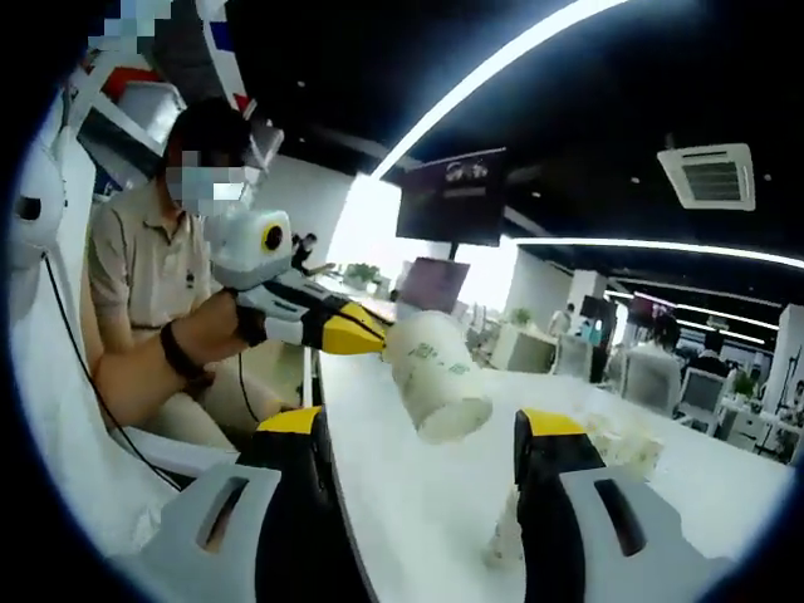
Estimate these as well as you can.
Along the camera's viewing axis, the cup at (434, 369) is 16.0 centimetres out.
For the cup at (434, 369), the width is 5.1 centimetres.
